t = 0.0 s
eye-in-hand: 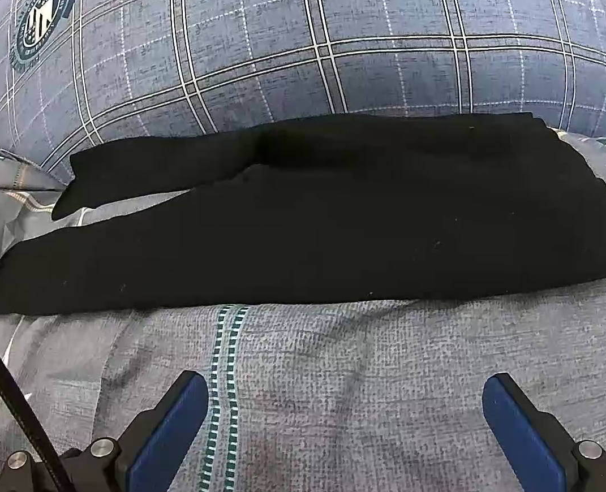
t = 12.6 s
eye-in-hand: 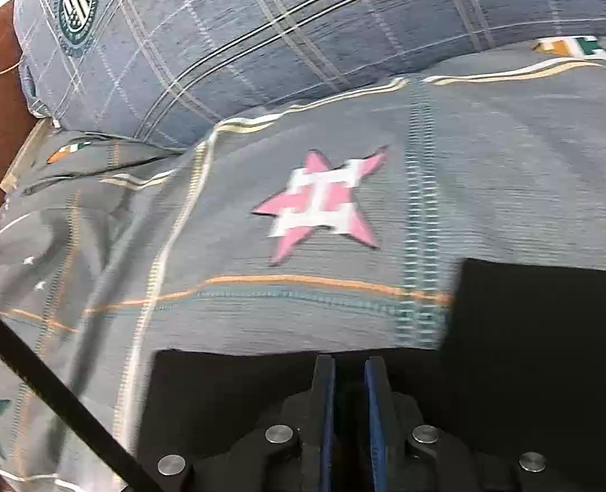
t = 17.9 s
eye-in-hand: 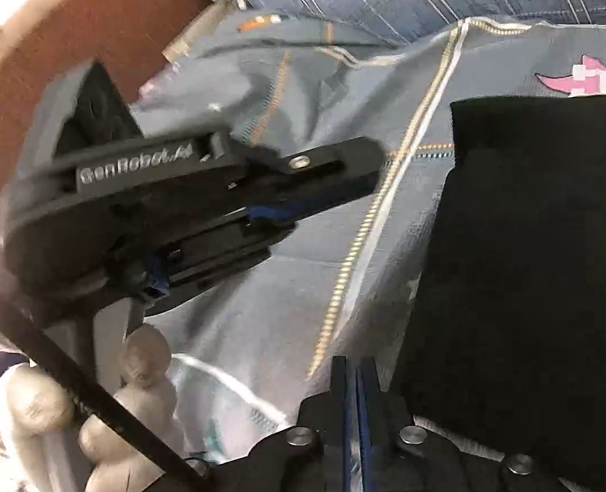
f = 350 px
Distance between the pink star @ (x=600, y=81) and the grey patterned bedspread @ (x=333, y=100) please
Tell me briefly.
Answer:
Straight line: 27.6 cm.
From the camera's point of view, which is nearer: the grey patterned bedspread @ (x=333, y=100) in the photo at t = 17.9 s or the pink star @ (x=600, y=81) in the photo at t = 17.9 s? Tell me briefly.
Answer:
The pink star is closer to the camera.
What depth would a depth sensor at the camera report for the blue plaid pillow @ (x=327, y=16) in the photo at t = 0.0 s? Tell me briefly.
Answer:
Maybe 32.3 cm.
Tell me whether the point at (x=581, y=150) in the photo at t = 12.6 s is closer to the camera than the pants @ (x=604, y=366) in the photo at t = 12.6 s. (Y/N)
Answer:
N
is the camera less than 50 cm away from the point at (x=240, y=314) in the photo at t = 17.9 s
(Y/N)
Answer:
Y
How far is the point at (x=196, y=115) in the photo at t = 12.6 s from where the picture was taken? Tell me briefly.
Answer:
Its depth is about 38.7 cm.
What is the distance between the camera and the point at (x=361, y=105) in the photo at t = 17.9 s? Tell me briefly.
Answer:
30.1 cm, roughly.
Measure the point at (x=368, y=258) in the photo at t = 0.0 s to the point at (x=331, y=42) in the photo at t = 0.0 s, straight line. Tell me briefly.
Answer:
Somewhere around 27.8 cm.
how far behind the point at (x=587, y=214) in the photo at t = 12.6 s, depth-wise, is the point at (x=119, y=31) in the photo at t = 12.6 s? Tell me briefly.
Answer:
My estimate is 19.6 cm.
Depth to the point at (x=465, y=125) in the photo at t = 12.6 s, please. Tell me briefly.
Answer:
Roughly 19.5 cm.
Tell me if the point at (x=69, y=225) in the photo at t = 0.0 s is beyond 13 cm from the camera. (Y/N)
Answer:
Y
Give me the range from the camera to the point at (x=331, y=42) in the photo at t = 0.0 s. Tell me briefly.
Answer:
The camera is 33.6 cm from the point at (x=331, y=42) in the photo at t = 0.0 s.
